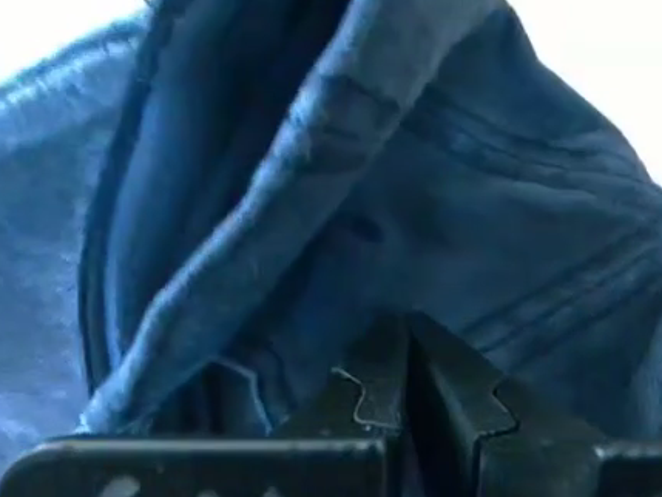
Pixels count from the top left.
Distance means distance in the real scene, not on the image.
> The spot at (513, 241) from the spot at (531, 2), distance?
The distance of the spot at (513, 241) from the spot at (531, 2) is about 3.8 inches.
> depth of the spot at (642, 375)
From the viewpoint of this photo, the spot at (642, 375) is 4.0 inches away.
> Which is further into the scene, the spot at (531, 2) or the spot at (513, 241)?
Ranking the spot at (531, 2) and the spot at (513, 241) by depth, the farther comes out as the spot at (531, 2).
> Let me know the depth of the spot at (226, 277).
The picture puts the spot at (226, 277) at a depth of 3.6 inches.
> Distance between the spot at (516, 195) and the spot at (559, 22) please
The vector from the spot at (516, 195) to the spot at (559, 22) has a length of 3.3 inches.
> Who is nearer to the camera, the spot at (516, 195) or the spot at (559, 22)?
Of the spot at (516, 195) and the spot at (559, 22), the lower depth value goes to the spot at (516, 195).
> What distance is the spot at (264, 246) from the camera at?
Along the camera's viewing axis, the spot at (264, 246) is 3.5 inches out.
